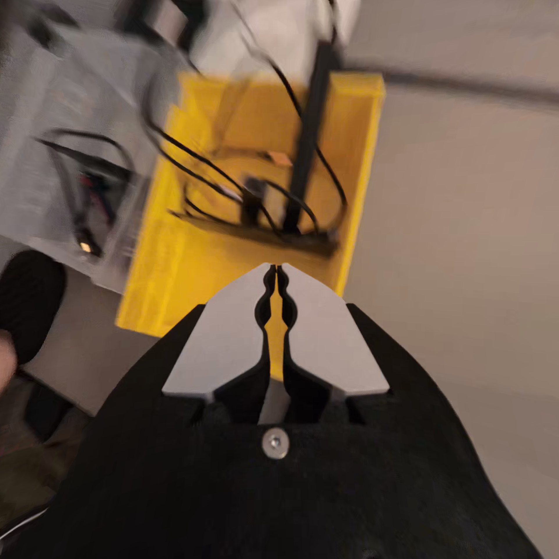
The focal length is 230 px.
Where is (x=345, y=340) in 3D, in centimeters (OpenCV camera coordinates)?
(2.2, 2.1, 8.0)

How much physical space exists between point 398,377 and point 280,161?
0.228 m

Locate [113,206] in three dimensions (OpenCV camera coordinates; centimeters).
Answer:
(-26.9, -11.8, 38.2)

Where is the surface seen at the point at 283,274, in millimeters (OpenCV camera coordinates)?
(2, -2, 117)

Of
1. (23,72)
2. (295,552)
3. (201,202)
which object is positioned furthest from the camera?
(23,72)

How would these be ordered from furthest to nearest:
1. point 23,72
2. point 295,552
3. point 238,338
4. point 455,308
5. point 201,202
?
point 23,72 → point 201,202 → point 455,308 → point 238,338 → point 295,552

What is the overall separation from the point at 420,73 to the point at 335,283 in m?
0.313

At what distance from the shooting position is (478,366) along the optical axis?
261mm

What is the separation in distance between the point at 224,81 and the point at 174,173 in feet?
0.357

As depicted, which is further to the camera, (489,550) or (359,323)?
(359,323)

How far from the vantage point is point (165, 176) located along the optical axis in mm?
257

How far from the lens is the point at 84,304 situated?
383 millimetres

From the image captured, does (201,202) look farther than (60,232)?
No

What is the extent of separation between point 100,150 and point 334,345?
0.509m

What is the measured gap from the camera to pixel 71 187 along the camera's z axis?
0.376m

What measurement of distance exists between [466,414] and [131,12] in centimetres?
79.6

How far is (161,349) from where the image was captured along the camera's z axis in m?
0.076

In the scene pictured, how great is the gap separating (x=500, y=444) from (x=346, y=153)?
36.7cm

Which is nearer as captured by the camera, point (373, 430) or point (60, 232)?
point (373, 430)

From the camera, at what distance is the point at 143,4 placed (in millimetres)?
414

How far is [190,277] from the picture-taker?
0.319m

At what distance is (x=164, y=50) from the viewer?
26.6 cm

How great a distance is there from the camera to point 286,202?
0.257 metres
